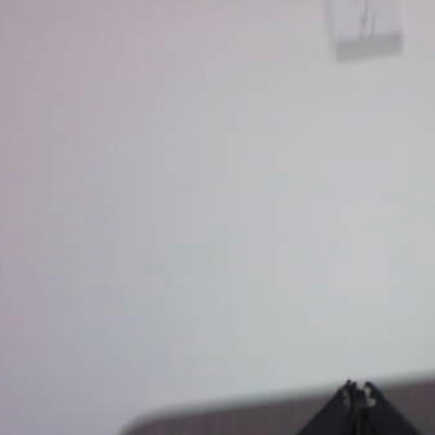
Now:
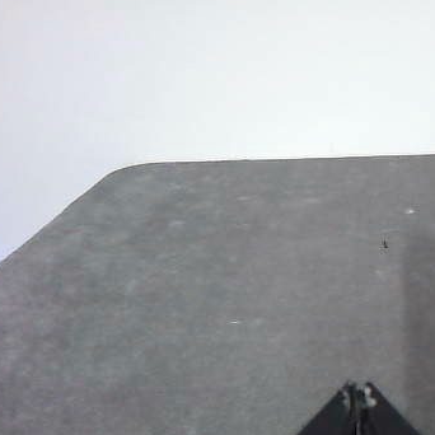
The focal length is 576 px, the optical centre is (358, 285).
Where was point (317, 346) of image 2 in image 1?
out of view
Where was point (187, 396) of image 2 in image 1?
out of view
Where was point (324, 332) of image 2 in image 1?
out of view
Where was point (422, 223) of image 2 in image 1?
out of view
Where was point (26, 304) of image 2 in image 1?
out of view
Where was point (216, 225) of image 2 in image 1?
out of view
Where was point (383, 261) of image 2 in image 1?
out of view
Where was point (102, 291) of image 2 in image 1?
out of view
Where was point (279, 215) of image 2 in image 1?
out of view
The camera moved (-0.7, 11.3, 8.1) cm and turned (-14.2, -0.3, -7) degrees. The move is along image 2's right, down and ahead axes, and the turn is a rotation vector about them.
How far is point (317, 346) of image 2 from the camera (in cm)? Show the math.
Match in image 1: out of view, so can't triangulate
Estimated depth ≈ 38.5 cm
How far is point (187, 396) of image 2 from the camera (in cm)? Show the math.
Match in image 1: out of view, so can't triangulate
Estimated depth ≈ 34.4 cm
